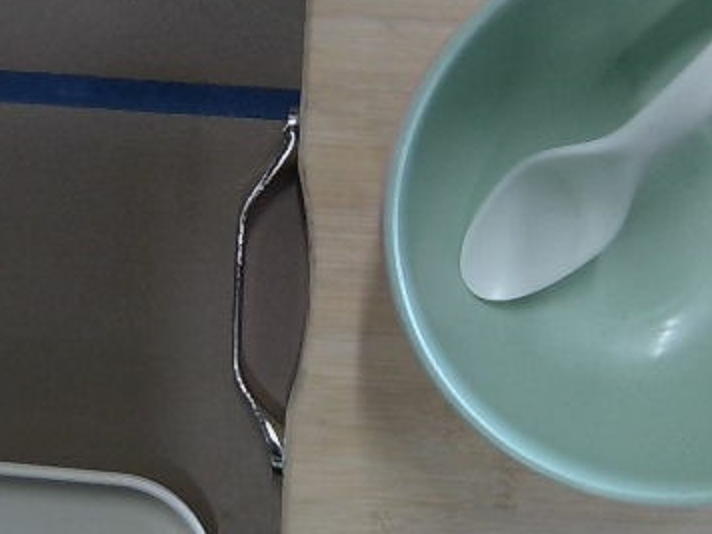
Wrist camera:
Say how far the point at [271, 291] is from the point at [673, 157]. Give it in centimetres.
approximately 12.8 centimetres
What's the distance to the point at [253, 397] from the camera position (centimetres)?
approximately 30.4 centimetres
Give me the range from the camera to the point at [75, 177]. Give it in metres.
approximately 0.297 metres
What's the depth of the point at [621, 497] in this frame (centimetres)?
approximately 22.3 centimetres
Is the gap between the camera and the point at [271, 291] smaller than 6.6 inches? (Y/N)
N
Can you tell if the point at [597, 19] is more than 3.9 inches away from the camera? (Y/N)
Y
